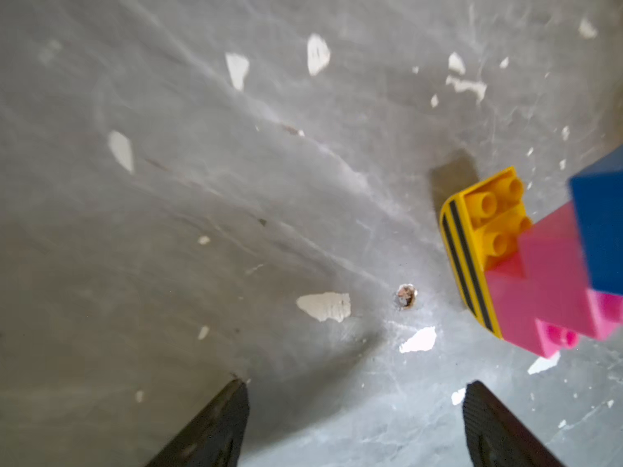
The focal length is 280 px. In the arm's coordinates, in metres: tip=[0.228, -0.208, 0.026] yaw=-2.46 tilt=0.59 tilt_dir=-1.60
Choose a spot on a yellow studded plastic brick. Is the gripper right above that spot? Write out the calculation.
Yellow studded plastic brick: at (485, 219)
Where the gripper would land: (334, 373)
Offset right in the picture ≈ 0.058 m
Offset up in the picture ≈ 0.057 m
Picture right, in the arm's axes = (cos(yaw), sin(yaw)) = (cos(-2.46), sin(-2.46)) = (-0.777, -0.630)
Picture up, in the arm's axes = (-sin(yaw), cos(yaw)) = (0.630, -0.777)
Move = offset right × picture right + offset up × picture up = 0.058 × (-0.777, -0.630) + 0.057 × (0.630, -0.777) = (-0.009, -0.081) m
Goal = tip + move = (0.228, -0.208) + (-0.009, -0.081) = (0.219, -0.289) m
Length of the move = √((-0.009)² + (-0.081)²) = 0.081 m
Lined up (within 0.02 m)? 0.081 ≥ 0.02, so no
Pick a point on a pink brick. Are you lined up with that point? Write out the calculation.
Pink brick: at (545, 303)
Where the gripper would land: (334, 373)
Offset right in the picture ≈ 0.059 m
Offset up in the picture ≈ 0.030 m
Picture right, in the arm's axes = (cos(yaw), sin(yaw)) = (cos(-2.46), sin(-2.46)) = (-0.777, -0.630)
Picture up, in the arm's axes = (-sin(yaw), cos(yaw)) = (0.630, -0.777)
Move = offset right × picture right + offset up × picture up = 0.059 × (-0.777, -0.630) + 0.030 × (0.630, -0.777) = (-0.027, -0.060) m
Goal = tip + move = (0.228, -0.208) + (-0.027, -0.060) = (0.201, -0.268) m
Length of the move = √((-0.027)² + (-0.060)²) = 0.066 m
Lined up (within 0.02 m)? 0.066 ≥ 0.02, so no
